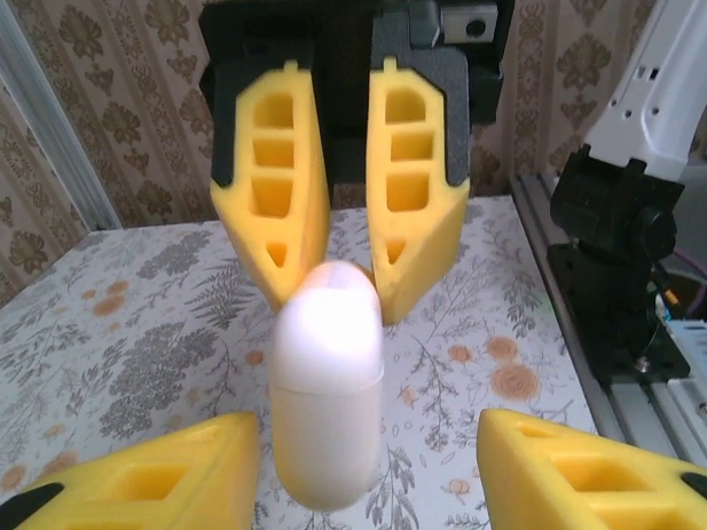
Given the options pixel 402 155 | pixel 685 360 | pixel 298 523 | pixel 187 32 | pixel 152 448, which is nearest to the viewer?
pixel 152 448

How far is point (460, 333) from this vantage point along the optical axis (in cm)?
43.3

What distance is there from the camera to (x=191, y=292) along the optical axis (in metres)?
0.572

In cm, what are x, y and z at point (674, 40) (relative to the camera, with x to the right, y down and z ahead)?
(21.9, -15.3, 29.9)

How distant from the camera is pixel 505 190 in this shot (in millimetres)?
705

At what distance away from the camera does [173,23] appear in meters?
0.631

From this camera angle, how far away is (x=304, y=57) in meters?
0.124

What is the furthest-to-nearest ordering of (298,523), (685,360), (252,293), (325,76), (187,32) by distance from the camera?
(187,32) > (252,293) > (685,360) > (298,523) > (325,76)

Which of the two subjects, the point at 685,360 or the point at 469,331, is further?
the point at 469,331

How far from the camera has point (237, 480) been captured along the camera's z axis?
7.8 centimetres

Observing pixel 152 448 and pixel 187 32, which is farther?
pixel 187 32

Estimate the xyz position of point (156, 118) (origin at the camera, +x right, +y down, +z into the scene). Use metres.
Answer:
(-0.316, -0.235, 0.718)

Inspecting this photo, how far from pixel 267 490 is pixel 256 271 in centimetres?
27.8

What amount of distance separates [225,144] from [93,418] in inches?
16.12

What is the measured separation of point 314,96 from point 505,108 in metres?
0.589

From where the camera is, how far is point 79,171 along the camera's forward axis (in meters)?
0.774

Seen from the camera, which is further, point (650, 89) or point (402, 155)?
point (650, 89)

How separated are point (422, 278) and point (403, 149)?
3.4cm

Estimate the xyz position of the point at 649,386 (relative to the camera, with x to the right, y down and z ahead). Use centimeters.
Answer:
(23.9, 9.8, 35.3)

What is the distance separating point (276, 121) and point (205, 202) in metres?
0.717

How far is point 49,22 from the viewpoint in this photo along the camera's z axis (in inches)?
25.82

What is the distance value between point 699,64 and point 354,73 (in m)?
0.290

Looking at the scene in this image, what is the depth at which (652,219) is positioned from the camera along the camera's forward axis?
32.7 centimetres
